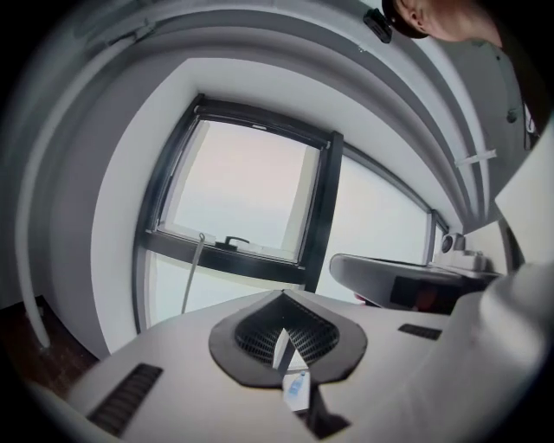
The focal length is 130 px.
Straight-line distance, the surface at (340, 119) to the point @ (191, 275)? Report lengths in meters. 1.108
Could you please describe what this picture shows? This is a fisheye view of an indoor space with dark-framed windows, pale curved pipes or rails along the walls, a light surface with a dark ribbed piece in the foreground, and part of a person at the upper right.
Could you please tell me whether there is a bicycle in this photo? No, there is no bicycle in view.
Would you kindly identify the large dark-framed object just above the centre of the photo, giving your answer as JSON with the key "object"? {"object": "window"}
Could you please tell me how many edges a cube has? Twelve edges
